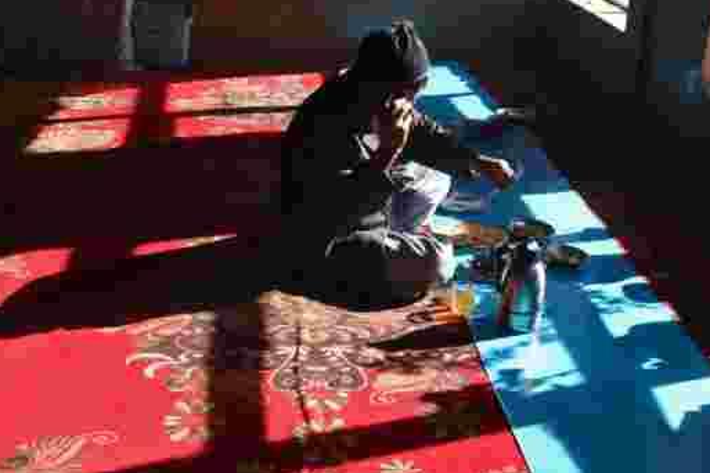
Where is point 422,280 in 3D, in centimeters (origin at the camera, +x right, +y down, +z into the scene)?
(26, 17, 397)

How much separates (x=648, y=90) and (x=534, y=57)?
7.46 ft

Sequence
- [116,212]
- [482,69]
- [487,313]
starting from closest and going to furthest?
[487,313] → [116,212] → [482,69]

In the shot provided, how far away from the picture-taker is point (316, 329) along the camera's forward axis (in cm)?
381

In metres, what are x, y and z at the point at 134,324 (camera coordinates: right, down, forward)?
(-0.82, 0.33, 3.84)

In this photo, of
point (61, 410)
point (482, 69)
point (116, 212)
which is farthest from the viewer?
point (482, 69)

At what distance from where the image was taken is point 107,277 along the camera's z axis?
4.23 m

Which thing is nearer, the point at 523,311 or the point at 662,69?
the point at 523,311

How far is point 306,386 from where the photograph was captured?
345 cm

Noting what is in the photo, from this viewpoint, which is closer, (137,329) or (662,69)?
(137,329)

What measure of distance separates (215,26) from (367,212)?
4.67m

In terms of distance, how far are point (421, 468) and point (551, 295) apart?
1.27m

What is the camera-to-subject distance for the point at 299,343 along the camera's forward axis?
372cm

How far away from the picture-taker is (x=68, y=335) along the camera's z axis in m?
3.76

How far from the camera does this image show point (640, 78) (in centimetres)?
641

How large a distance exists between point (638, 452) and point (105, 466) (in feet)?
5.21

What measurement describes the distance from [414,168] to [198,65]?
3.91 meters

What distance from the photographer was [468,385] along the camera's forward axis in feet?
11.4

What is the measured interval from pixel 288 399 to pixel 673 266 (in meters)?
1.99

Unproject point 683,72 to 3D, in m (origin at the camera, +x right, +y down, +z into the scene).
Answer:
(1.84, -0.92, 5.81)

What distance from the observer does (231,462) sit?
10.0ft

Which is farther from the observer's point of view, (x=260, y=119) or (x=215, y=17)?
(x=215, y=17)

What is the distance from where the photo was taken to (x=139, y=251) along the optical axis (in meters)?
4.48
